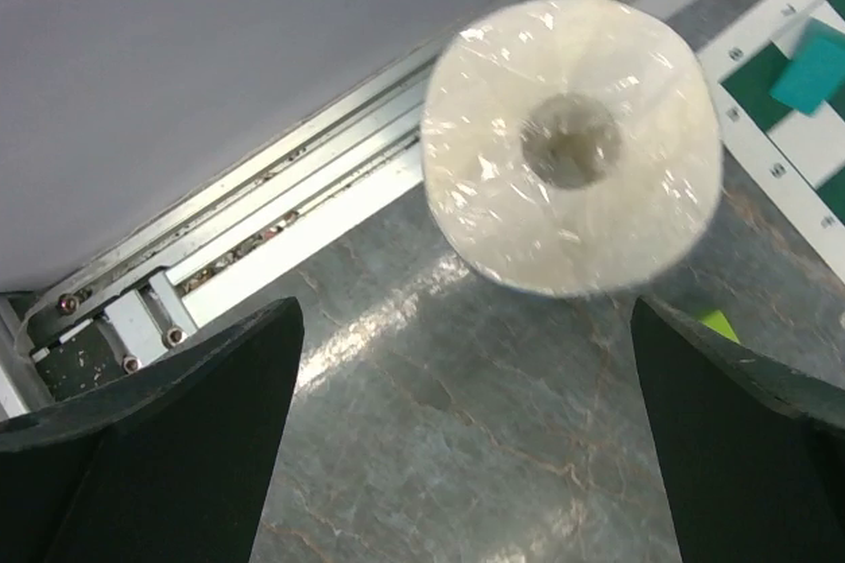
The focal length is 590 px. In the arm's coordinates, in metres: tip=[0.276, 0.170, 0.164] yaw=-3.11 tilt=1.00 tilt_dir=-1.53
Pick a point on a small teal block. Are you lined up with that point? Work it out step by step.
Small teal block: pixel (828, 58)
Where the gripper would land if lowered vertically: (474, 312)
Offset right in the picture ≈ 0.177 m
Offset up in the picture ≈ 0.125 m
Picture right, in the arm's axes = (cos(yaw), sin(yaw)) = (cos(-3.11), sin(-3.11)) = (-1.000, -0.032)
Picture up, in the arm's axes = (-sin(yaw), cos(yaw)) = (0.032, -1.000)
Move = offset right × picture right + offset up × picture up = 0.177 × (-1.000, -0.032) + 0.125 × (0.032, -1.000) = (-0.173, -0.131) m
New position = tip + move = (0.276, 0.170) + (-0.173, -0.131) = (0.103, 0.039) m
Length of the move = √((-0.173)² + (-0.131)²) = 0.217 m
Lined up (within 0.02 m)? 0.217 ≥ 0.02, so no
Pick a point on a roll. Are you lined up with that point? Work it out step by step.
Roll: pixel (573, 148)
Where the gripper would land if lowered vertically: (474, 312)
Offset right in the picture ≈ 0.037 m
Offset up in the picture ≈ 0.058 m
Picture right, in the arm's axes = (cos(yaw), sin(yaw)) = (cos(-3.11), sin(-3.11)) = (-1.000, -0.032)
Picture up, in the arm's axes = (-sin(yaw), cos(yaw)) = (0.032, -1.000)
Move = offset right × picture right + offset up × picture up = 0.037 × (-1.000, -0.032) + 0.058 × (0.032, -1.000) = (-0.035, -0.059) m
New position = tip + move = (0.276, 0.170) + (-0.035, -0.059) = (0.241, 0.111) m
Length of the move = √((-0.035)² + (-0.059)²) = 0.069 m
Lined up (within 0.02 m)? 0.069 ≥ 0.02, so no
